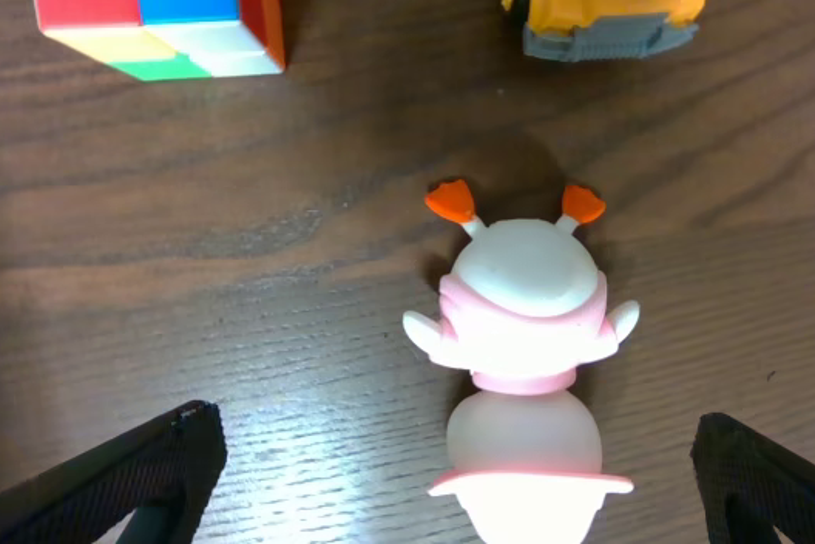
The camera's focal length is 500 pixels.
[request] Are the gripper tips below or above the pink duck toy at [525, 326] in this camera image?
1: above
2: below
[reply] 2: below
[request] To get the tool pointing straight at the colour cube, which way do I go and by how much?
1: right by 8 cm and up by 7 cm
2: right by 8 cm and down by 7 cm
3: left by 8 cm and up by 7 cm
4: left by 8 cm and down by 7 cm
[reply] 3: left by 8 cm and up by 7 cm
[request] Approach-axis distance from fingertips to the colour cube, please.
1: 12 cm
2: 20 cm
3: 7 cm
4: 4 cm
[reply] 3: 7 cm
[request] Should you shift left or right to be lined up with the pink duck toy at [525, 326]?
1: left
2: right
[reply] 2: right
